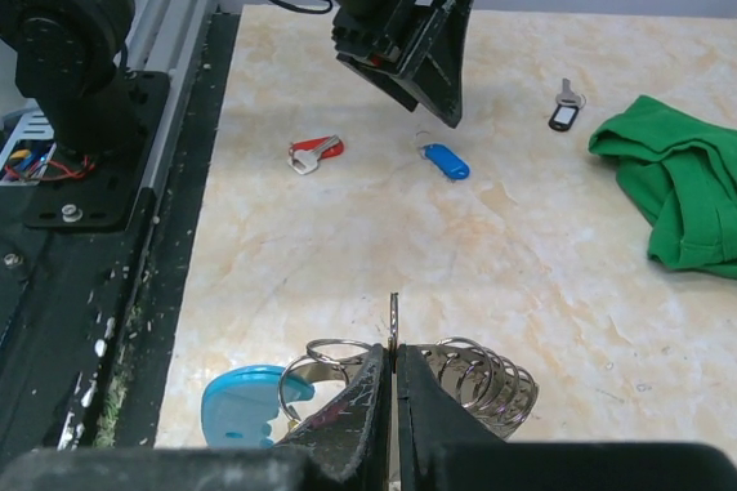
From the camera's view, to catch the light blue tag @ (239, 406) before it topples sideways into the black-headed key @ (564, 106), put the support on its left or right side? right
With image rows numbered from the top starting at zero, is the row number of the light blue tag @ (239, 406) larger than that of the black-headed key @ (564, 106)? yes
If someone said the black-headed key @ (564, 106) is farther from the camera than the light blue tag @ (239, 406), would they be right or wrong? right
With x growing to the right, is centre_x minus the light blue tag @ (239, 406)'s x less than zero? no
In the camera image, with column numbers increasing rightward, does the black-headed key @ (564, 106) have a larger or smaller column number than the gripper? larger
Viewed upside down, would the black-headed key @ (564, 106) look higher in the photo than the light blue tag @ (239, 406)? no
